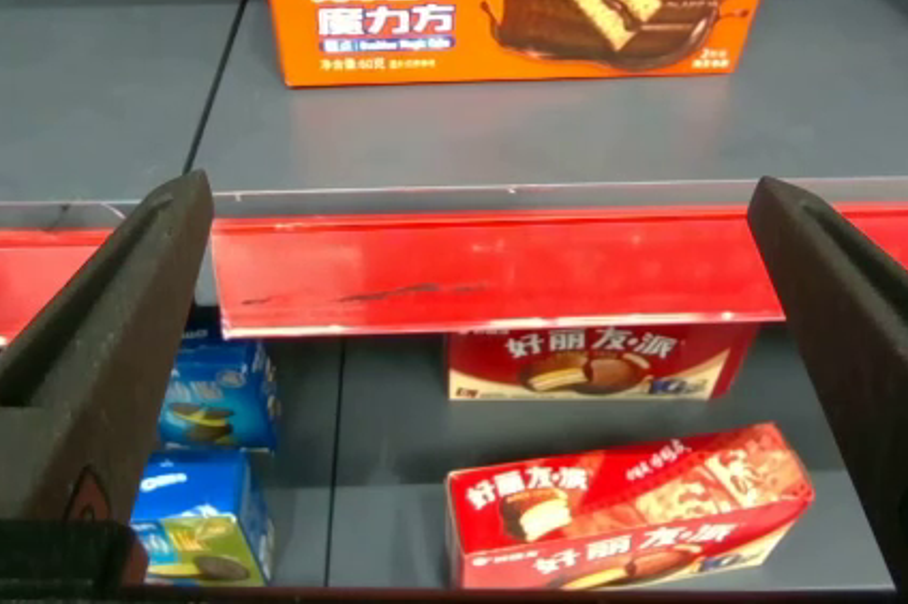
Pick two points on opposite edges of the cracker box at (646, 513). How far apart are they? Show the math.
Real size ≈ 25.3 cm
Edge pixels: (451, 543), (810, 488)
Size in pixels = sqrt((810 - 451)^2 + (543 - 488)^2) = 363 px
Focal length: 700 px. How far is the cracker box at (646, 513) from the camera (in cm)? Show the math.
Distance from the camera = focal length * real size / size in pixels = 700 * 25.3 / 363 = 48.8 cm
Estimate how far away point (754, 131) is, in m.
0.264
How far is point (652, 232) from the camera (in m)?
0.236
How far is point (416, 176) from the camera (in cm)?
24.2
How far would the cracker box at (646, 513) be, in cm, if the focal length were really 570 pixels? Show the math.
Distance from the camera = focal length * real size / size in pixels = 570 * 25.3 / 363 = 39.7 cm
